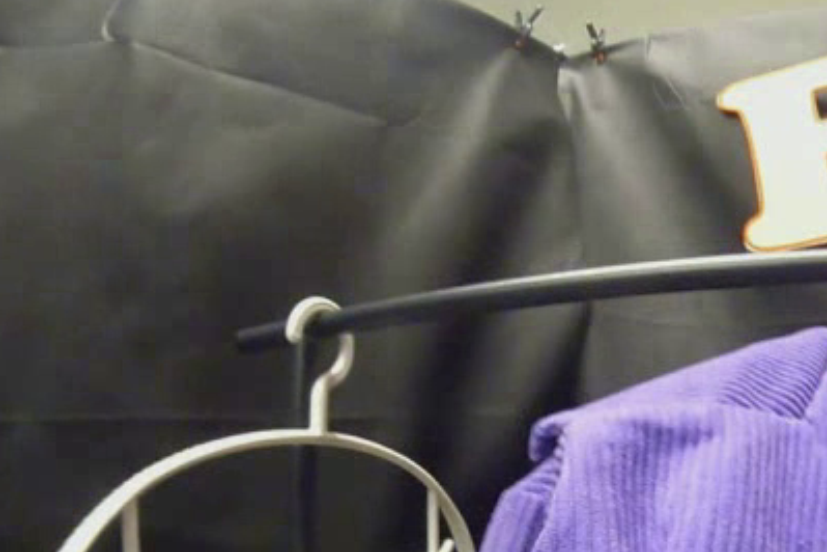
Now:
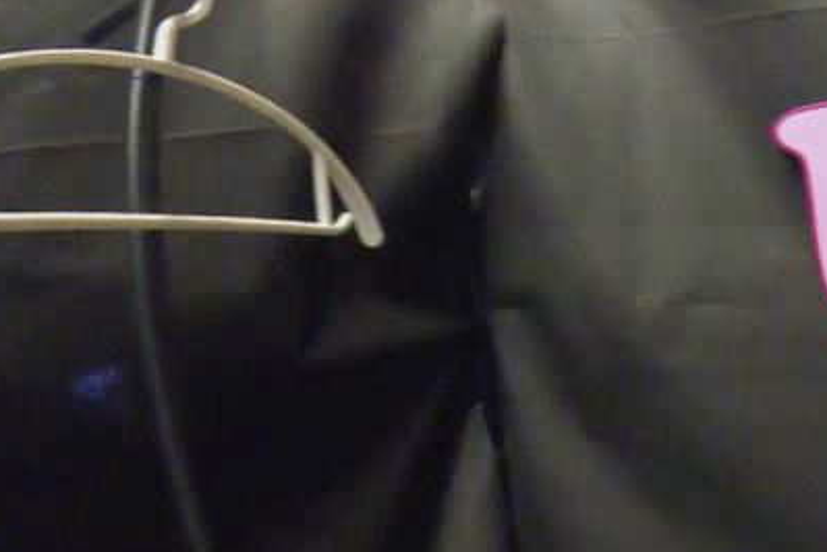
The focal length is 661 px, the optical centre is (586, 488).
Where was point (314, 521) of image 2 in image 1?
out of view
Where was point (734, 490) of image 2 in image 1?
out of view
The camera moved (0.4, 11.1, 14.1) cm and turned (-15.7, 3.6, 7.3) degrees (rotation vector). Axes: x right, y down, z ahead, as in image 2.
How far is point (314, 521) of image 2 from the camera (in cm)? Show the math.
Match in image 1: out of view, so can't triangulate
Estimated depth ~ 48.9 cm
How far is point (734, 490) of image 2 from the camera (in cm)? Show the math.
Match in image 1: out of view, so can't triangulate
Estimated depth ~ 61.1 cm
